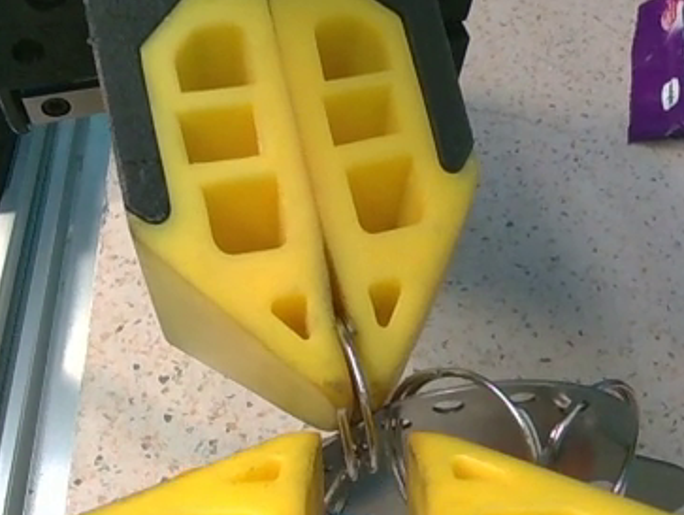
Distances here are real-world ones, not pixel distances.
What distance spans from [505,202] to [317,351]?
0.910 feet

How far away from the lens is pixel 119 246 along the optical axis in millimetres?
336

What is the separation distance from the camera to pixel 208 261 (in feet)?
0.323

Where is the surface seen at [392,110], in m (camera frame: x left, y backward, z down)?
(-0.008, -0.108, -0.022)

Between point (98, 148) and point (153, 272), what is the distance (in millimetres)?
300

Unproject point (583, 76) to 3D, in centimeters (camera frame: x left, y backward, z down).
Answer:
(-14.2, -42.3, -10.6)

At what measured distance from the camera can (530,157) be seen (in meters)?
0.379

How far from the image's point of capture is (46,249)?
0.337m

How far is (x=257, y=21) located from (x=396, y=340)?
0.165ft

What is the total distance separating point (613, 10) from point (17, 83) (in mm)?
429

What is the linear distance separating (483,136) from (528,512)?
13.14 inches

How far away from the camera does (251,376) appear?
0.108 metres

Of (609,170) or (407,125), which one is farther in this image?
(609,170)

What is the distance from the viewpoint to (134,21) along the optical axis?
10.5cm

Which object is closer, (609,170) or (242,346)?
(242,346)

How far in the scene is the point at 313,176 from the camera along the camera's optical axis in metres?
0.103

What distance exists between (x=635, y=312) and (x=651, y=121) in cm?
12.4

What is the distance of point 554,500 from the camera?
7.3cm

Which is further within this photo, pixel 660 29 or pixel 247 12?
pixel 660 29

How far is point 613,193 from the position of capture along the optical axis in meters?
0.366

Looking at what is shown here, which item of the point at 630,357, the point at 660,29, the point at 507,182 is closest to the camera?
the point at 630,357

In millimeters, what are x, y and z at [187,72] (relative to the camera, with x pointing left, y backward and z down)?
(23, -106, -27)

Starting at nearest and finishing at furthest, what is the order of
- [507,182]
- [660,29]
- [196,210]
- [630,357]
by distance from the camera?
[196,210]
[630,357]
[507,182]
[660,29]
